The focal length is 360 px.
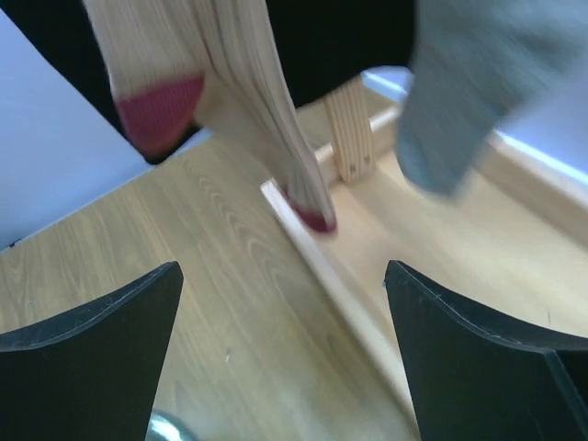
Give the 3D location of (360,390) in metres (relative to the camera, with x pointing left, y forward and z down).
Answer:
(-0.057, 0.319, 0.150)

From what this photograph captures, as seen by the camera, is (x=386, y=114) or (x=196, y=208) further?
(x=196, y=208)

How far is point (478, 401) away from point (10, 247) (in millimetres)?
717

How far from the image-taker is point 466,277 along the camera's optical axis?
0.36 meters

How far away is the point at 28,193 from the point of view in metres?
0.57

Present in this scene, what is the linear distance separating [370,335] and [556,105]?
34.7 centimetres

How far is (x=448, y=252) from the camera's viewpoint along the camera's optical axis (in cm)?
38.4

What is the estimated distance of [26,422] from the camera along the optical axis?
6.7 centimetres

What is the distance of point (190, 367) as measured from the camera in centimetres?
36.7

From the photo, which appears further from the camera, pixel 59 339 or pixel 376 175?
pixel 376 175

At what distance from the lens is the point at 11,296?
48.3cm

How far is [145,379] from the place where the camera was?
0.370ft

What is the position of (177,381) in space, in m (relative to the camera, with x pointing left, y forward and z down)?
(0.119, 0.360, 0.160)

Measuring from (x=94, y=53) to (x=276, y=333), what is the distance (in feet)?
0.94

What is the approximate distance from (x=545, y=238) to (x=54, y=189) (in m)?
0.69

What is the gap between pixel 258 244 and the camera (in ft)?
1.47

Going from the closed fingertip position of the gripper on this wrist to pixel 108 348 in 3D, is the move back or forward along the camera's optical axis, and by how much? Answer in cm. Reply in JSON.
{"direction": "back", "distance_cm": 5.7}

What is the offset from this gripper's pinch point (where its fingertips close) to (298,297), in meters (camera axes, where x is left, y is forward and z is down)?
(-0.008, 0.242, 0.061)

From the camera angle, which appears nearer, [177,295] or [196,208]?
[177,295]

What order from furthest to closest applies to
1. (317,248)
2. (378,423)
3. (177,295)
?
(317,248)
(378,423)
(177,295)

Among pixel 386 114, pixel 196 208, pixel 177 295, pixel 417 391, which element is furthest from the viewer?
pixel 196 208

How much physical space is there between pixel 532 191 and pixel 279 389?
1.060ft

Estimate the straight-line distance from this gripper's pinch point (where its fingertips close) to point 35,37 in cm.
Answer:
18.2

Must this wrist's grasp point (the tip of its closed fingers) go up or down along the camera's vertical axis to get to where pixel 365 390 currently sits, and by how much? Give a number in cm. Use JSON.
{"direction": "down", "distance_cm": 13.0}

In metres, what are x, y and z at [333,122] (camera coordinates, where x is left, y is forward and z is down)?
(-0.041, 0.391, -0.108)

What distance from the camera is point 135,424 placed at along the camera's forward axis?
0.348ft

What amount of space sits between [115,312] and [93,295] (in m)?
0.42
